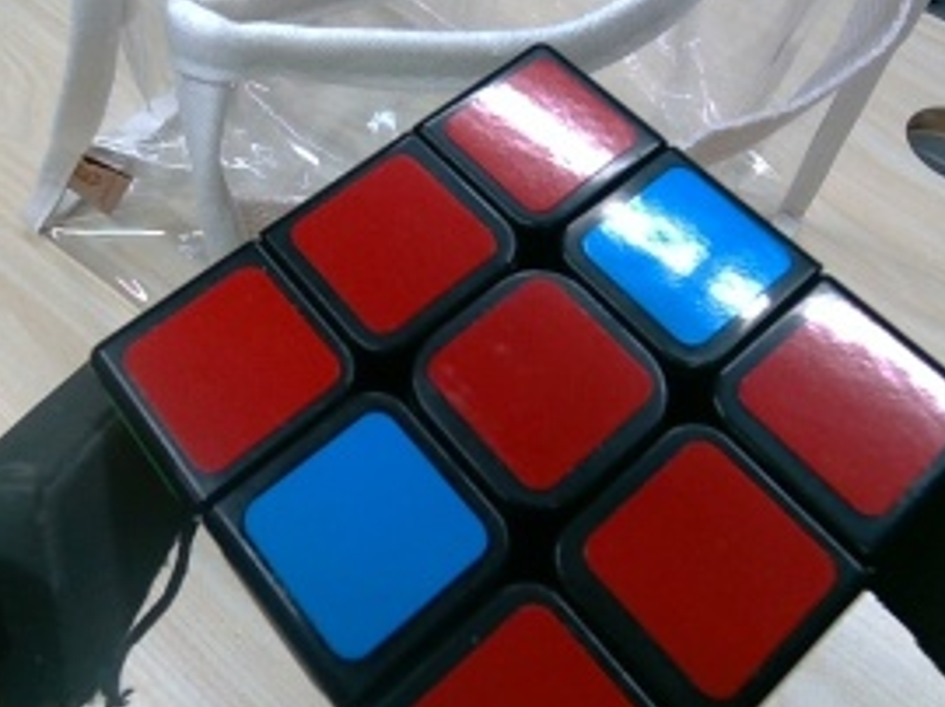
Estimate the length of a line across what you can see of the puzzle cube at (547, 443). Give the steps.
Physical span ≈ 4.9 cm
Endpoints: (281, 635), (806, 257)
Span in the image = √((806 − 281)² + (635 − 257)²) = 647 px
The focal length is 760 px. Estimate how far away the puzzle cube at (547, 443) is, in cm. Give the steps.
Distance from the camera = focal length × physical span ÷ span in the image = 760 × 4.9 ÷ 647 = 5.8 cm
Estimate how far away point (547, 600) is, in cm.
5.1
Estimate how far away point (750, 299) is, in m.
0.059
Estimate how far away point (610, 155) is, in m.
0.065
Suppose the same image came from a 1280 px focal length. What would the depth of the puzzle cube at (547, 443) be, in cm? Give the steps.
Distance from the camera = focal length × physical span ÷ span in the image = 1280 × 4.9 ÷ 647 = 9.7 cm
